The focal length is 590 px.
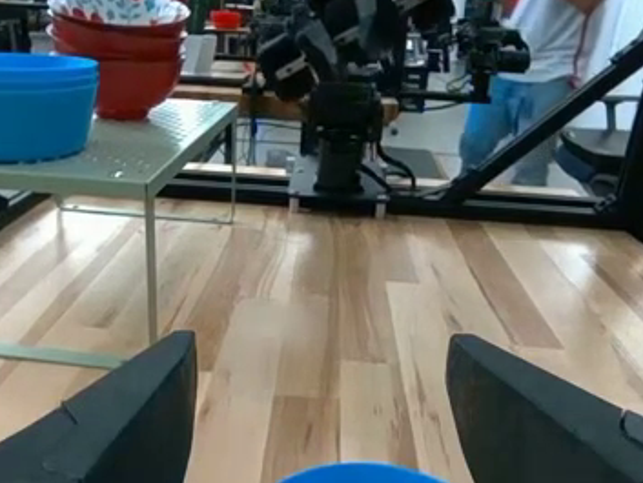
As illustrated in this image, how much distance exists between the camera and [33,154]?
0.369m

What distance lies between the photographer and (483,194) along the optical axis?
0.789 meters

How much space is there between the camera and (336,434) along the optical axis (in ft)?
1.175

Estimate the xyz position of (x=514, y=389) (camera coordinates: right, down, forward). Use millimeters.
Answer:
(27, 21, 85)

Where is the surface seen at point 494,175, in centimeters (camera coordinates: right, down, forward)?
(21.3, -8.1, 75.2)

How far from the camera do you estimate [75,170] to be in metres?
0.365

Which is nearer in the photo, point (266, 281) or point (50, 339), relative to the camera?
point (50, 339)

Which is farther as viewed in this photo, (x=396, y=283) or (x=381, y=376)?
(x=396, y=283)

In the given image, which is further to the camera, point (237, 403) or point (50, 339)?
point (50, 339)

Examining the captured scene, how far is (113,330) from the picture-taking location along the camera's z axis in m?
0.451

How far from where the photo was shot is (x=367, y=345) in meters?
0.460

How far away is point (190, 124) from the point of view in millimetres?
529

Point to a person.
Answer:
[549,39]

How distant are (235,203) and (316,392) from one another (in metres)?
0.416

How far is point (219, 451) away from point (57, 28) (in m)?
0.361

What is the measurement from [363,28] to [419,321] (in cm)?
27.6

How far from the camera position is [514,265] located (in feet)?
2.082

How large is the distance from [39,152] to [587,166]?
742mm
